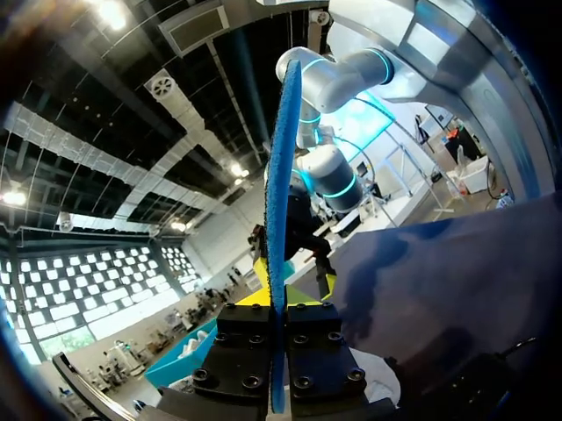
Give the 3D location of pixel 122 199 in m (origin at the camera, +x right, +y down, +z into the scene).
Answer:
(-5.539, -0.536, 4.796)

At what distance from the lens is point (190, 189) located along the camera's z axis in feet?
22.837

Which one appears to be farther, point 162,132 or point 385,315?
point 162,132

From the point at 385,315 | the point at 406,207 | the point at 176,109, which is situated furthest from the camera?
the point at 176,109

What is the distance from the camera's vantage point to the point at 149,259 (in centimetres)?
709.1

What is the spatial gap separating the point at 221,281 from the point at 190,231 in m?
2.759

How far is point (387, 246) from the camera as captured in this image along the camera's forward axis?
501 mm

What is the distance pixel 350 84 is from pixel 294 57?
0.143m

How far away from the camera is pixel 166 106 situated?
389.8 cm

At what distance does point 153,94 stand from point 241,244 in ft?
21.125

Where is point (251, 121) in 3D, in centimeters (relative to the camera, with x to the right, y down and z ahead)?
(-107.9, -358.9, 645.5)

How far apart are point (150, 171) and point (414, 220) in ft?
22.930

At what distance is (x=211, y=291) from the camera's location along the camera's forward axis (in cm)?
726.5

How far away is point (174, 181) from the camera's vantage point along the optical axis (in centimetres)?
614.6

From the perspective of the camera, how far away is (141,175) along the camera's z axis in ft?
15.765

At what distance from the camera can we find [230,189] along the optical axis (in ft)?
26.268

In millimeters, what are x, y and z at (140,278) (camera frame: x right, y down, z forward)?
(-6000, 2761, 6037)

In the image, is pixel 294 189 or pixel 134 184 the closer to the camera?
pixel 294 189

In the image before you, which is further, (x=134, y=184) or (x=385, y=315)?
(x=134, y=184)

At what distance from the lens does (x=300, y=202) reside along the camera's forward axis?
13.79 inches

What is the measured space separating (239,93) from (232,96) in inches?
13.46

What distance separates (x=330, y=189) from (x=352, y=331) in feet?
0.941

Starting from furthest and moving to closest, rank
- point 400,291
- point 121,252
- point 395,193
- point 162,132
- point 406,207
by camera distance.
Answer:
1. point 121,252
2. point 162,132
3. point 395,193
4. point 406,207
5. point 400,291
